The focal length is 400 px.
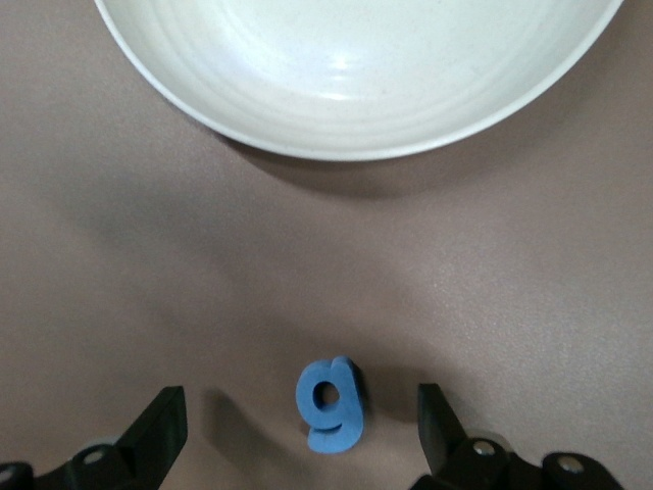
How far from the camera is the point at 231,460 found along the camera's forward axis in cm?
15.8

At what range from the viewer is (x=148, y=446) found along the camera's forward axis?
0.118 meters

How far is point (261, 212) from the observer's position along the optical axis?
16.0 cm

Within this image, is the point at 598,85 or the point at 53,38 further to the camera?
the point at 53,38

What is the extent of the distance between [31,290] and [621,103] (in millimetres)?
251

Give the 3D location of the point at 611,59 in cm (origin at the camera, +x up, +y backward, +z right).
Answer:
(7.1, -14.9, 10.8)

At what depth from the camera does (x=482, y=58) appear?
5.72 inches

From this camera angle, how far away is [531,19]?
5.53 inches

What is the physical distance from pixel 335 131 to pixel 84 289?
12.4 centimetres

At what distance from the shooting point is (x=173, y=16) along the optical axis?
0.153 metres

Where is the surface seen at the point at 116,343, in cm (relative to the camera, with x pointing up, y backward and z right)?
(-4.0, -16.4, -8.9)

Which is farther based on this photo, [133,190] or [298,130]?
[133,190]

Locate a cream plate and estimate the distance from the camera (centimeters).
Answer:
(357, 61), 15.3 centimeters

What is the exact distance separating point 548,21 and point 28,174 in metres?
0.215

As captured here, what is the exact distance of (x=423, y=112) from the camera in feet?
0.468

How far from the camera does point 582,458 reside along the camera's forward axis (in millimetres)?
96

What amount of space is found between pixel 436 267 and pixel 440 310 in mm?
17
